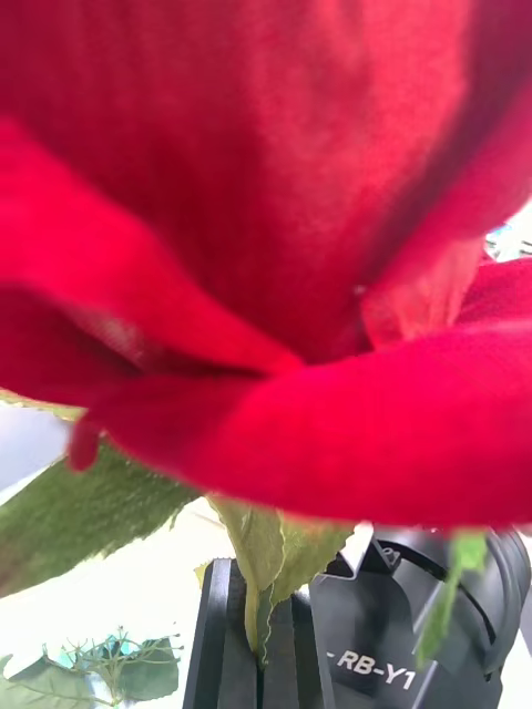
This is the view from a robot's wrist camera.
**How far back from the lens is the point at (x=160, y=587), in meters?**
From where the picture was taken, the point at (x=160, y=587) is about 0.508 m away.

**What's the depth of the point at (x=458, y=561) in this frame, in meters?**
Relative to the camera, the point at (x=458, y=561) sits at a depth of 0.195 m.

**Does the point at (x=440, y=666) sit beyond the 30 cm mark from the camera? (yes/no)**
no

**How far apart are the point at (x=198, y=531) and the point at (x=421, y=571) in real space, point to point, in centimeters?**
Between the point at (x=198, y=531) and the point at (x=421, y=571), the distance is 48.5 cm.

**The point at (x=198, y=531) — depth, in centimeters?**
In camera coordinates, the point at (x=198, y=531) has a depth of 61.7 cm.

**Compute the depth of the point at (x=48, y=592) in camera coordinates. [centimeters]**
Measured from the camera, the point at (x=48, y=592) is 45.9 cm away.

